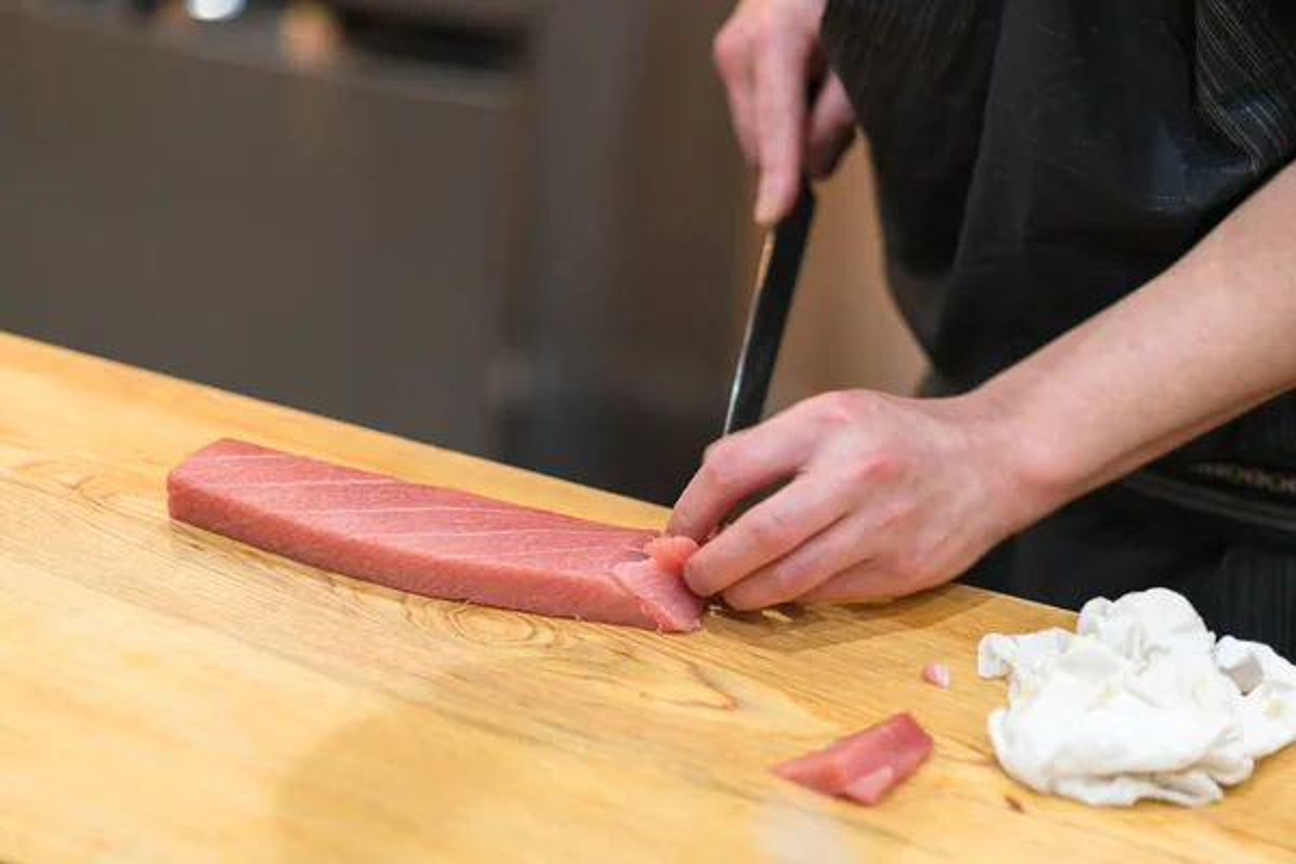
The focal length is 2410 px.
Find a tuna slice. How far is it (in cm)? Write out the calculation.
Position in the image: (435, 538)
Edges: (167, 478), (703, 603)
Span in pixels = sqrt((703 - 167)^2 + (603 - 478)^2) = 550 px
Physical span ≈ 21.3 cm
Depth = focal length * physical span / span in pixels = 2410 * 21.3 / 550 = 93.3 cm
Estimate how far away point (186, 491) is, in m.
0.944
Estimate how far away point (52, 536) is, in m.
0.939
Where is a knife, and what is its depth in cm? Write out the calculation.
Position in the image: (770, 312)
Edges: (735, 430), (804, 176)
Span in pixels = sqrt((804 - 735)^2 + (430 - 176)^2) = 263 px
Physical span ≈ 11.4 cm
Depth = focal length * physical span / span in pixels = 2410 * 11.4 / 263 = 104.5 cm
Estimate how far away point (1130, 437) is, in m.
0.902
